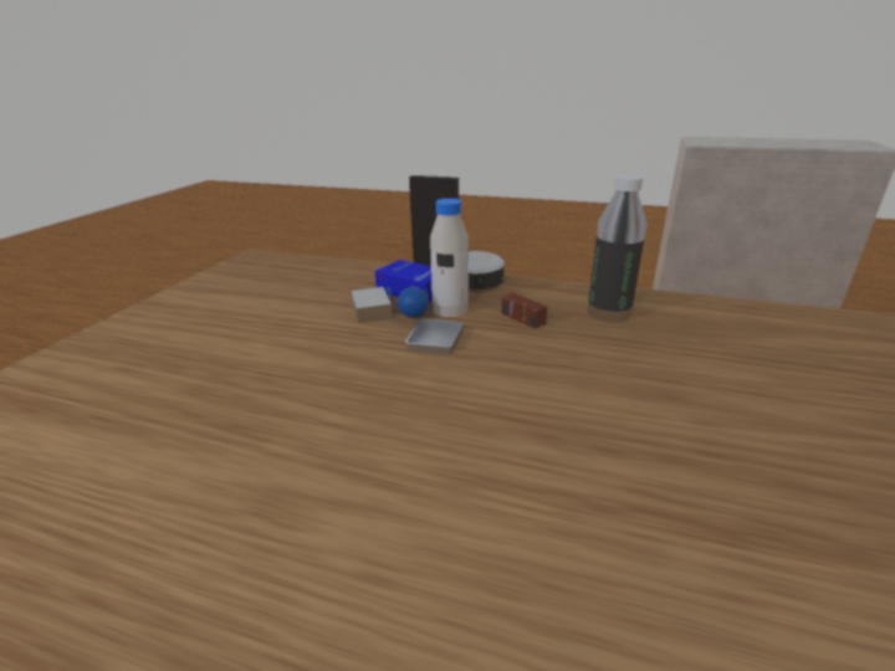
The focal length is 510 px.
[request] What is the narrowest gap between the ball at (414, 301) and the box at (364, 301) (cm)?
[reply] approx. 0.8 cm
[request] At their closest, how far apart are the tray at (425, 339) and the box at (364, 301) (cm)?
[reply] approx. 4.4 cm
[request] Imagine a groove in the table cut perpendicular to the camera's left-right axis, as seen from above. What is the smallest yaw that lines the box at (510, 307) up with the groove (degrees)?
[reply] approx. 39°
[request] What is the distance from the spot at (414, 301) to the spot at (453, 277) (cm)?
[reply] approx. 5.6 cm
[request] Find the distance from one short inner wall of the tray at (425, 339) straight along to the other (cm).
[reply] approx. 6.1 cm
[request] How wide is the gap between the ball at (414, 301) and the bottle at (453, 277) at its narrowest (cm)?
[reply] approx. 0.9 cm
